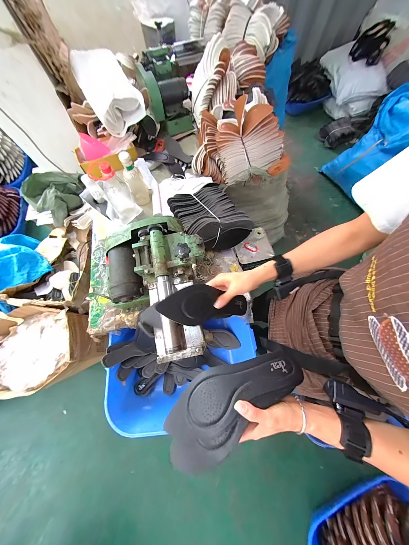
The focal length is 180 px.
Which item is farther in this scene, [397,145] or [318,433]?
[397,145]

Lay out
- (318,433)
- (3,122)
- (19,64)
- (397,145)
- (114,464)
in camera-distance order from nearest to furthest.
1. (318,433)
2. (19,64)
3. (3,122)
4. (114,464)
5. (397,145)

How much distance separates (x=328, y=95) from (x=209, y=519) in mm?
3549

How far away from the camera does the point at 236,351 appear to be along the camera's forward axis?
788 mm

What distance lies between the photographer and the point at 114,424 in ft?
2.004

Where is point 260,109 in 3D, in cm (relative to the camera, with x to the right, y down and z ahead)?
(20.1, -58.6, 63.6)

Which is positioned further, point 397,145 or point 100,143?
point 397,145

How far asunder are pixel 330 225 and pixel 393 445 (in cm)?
171.1

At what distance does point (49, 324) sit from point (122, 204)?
82.0cm

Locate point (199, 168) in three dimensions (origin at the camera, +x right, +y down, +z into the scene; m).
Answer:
(-0.024, -0.515, 0.879)

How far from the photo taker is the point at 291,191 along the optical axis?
163.2cm

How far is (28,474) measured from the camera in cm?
99.7

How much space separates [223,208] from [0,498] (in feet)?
6.295

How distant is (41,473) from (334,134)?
11.046 feet

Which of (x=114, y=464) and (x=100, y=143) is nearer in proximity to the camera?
(x=100, y=143)

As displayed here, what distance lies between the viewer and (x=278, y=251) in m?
1.574

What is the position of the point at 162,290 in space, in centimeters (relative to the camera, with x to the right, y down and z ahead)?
(-10.3, 4.4, 43.1)

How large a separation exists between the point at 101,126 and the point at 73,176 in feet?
1.272

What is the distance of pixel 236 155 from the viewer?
790 mm

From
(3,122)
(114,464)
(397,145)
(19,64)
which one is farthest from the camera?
(397,145)

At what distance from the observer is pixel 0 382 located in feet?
2.825

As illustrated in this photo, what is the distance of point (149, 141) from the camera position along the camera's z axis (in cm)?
99.4

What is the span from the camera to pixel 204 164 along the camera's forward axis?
88.2cm
